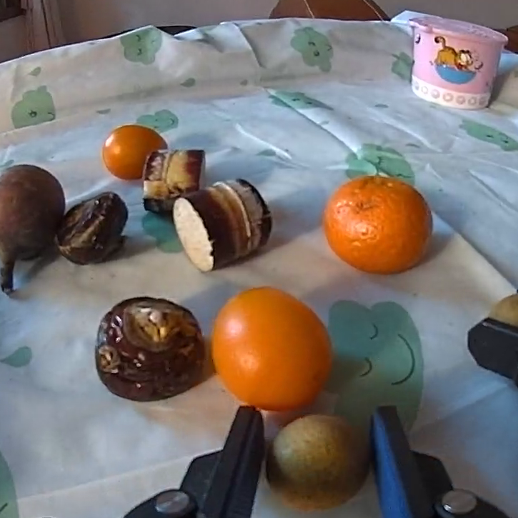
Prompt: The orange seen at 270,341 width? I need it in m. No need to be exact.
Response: 0.03 meters

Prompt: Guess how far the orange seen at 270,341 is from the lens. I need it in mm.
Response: 116 millimeters

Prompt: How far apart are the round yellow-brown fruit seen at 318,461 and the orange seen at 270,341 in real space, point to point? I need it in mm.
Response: 35 millimeters

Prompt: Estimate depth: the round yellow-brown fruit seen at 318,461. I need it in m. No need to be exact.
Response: 0.10 meters

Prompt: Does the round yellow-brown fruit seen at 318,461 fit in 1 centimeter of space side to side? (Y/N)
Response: N

